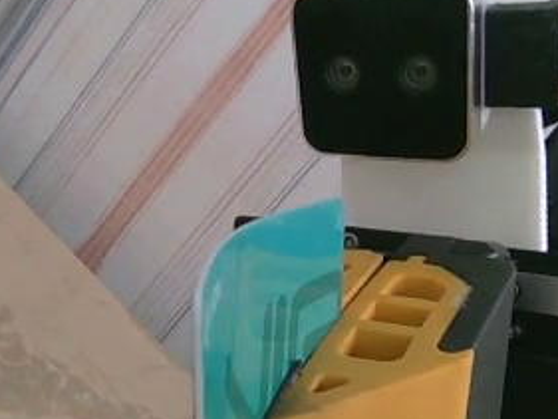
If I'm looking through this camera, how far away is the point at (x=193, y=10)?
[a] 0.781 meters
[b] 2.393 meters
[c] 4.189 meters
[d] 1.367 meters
a
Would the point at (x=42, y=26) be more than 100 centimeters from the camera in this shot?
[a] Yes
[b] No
b
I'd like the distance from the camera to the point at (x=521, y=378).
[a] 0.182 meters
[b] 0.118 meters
a
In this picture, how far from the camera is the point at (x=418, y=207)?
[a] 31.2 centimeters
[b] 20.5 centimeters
b
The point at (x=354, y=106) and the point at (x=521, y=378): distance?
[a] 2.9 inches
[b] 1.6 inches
a
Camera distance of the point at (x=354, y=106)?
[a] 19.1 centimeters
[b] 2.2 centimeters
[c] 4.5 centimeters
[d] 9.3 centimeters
a
